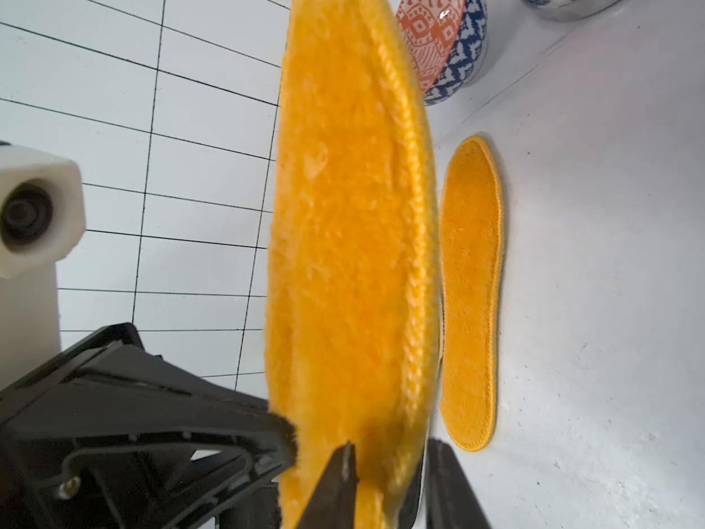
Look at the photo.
Find the distance between point <684, 57> and the camera. -> The depth is 177 millimeters.
Find the distance between point <193, 3> and the camera. -> The depth is 559 millimeters.
Find the distance between point <371, 351> and the camera. -> The depth is 102 millimeters.
Find the distance between point <3, 423> and the camera. -> The depth is 120 millimeters.
Find the distance between point <423, 330> and the camera. -> The depth is 86 millimeters.
Find the distance between point <412, 291> and the camera. -> The depth is 87 millimeters.
